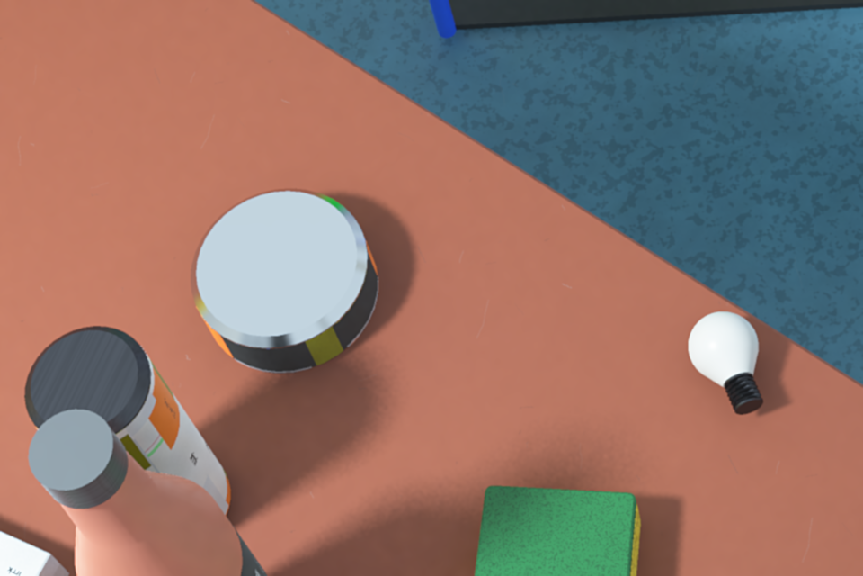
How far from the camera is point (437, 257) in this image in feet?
3.154

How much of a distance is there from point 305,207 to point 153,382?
0.164 metres

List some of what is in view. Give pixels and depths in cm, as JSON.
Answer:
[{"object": "bulb", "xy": [728, 357], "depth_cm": 88.1}]

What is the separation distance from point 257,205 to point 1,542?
196mm

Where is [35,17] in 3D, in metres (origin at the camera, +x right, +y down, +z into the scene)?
(-0.212, -0.145, 1.074)

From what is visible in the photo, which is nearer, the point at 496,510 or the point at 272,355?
the point at 496,510

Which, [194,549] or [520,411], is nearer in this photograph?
[194,549]

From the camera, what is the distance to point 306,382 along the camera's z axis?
37.06 inches

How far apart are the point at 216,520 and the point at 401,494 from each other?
164 mm

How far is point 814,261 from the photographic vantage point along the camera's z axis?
165.4 cm

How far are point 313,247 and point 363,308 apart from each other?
1.46 inches

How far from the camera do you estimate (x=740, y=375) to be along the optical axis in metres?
0.881

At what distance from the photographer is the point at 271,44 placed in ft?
3.407

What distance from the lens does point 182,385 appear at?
95.2 cm

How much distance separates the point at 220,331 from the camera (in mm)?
925

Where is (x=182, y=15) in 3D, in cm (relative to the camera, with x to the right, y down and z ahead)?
(-13.1, -14.4, 105.7)

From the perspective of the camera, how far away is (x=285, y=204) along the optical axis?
94.8 centimetres
